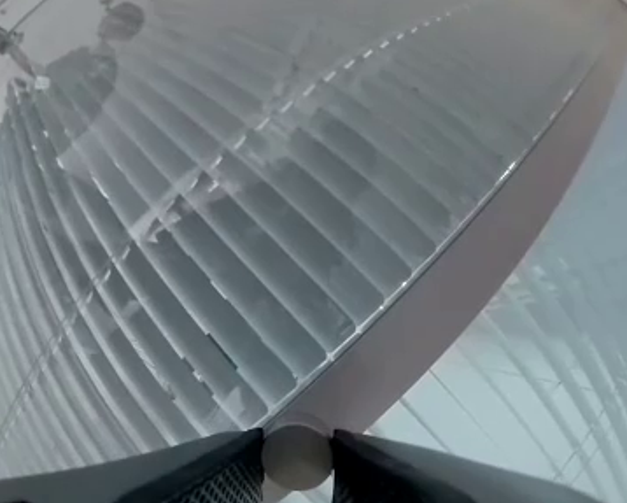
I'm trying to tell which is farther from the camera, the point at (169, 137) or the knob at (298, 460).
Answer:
point at (169, 137)
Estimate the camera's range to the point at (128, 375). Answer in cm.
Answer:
13.6
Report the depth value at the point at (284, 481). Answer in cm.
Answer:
9.0
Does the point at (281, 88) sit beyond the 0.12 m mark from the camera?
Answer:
yes
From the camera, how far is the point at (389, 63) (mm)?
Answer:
211
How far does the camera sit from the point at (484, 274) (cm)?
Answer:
12.1
